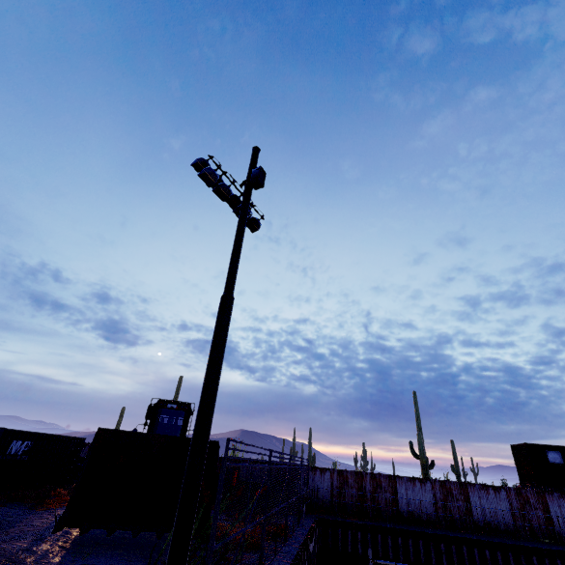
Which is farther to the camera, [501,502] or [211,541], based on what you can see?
[501,502]

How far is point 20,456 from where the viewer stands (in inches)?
572

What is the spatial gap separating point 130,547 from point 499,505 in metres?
19.8

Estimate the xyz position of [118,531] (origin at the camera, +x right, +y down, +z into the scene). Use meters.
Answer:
(-5.32, 8.18, 9.96)

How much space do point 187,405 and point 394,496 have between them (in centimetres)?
1252

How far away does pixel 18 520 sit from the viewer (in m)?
10.3

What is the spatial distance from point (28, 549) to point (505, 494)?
889 inches

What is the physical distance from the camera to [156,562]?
23.3 feet

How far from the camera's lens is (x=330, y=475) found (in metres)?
19.9

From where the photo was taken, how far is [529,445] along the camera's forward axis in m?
23.2

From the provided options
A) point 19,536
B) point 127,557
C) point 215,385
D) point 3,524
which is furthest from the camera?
point 3,524

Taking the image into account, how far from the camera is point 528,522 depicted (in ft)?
57.2

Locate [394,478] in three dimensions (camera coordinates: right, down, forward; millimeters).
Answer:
(6889, 12379, 19368)

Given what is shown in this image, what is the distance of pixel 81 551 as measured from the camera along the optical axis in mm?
7350

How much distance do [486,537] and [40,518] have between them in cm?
2055

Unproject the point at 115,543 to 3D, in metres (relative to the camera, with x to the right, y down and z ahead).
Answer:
(-4.76, 7.51, 8.75)

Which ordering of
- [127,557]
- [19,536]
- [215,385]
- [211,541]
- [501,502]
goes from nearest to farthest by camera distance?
[211,541]
[215,385]
[127,557]
[19,536]
[501,502]

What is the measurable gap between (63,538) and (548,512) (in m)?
23.3

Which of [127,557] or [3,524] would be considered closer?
[127,557]

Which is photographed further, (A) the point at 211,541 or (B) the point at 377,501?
(B) the point at 377,501

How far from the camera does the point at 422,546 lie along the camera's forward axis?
15778 mm

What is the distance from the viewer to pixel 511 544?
15.4 metres

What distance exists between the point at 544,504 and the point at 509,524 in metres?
2.31
